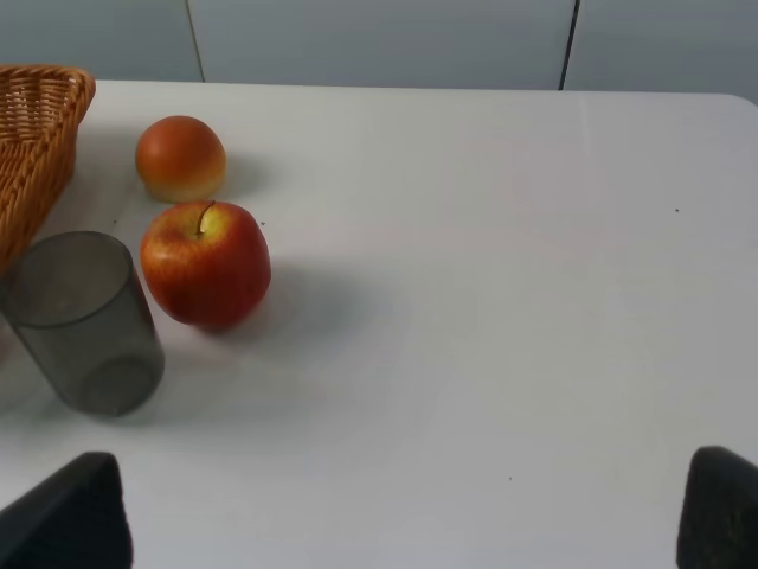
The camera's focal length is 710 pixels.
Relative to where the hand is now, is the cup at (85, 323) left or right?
Left for the cup at (85, 323).
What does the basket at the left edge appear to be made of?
Woven wicker or a similar material.
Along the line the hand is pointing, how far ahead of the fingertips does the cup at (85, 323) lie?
Looks like 22.2cm.
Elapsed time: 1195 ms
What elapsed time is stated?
The stated elapsed time is 1195 ms.
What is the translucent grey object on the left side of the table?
A cup.
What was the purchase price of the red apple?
Cannot be determined from the photo.
